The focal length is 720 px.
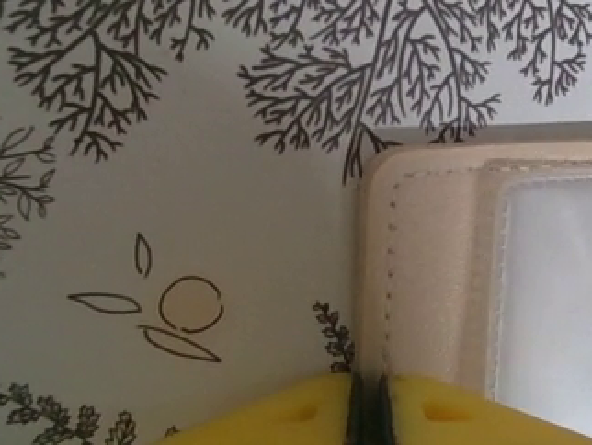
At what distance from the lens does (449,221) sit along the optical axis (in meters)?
0.092

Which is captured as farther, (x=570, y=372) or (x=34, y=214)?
(x=570, y=372)

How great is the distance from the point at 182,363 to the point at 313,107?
3.5cm

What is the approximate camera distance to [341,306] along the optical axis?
0.093m

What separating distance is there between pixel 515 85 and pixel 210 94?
0.128 ft

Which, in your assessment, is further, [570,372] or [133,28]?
[570,372]

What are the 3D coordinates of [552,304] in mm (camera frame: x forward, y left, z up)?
(97, -35, -11)

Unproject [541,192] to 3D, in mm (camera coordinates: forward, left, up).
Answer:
(93, -33, 4)

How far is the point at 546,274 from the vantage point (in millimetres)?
96

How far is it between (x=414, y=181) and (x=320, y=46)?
21 mm

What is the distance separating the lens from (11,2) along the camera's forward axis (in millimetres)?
73

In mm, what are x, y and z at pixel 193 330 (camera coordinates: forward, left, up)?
(89, 12, -13)

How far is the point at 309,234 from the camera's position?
89mm

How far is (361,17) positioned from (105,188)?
0.035 metres

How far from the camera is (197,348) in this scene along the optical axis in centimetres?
9.0

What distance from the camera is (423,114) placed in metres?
0.088

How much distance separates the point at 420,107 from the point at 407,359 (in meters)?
0.034

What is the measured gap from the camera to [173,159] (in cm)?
8.2

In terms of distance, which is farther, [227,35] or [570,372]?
[570,372]

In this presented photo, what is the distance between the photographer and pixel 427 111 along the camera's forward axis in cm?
8.8
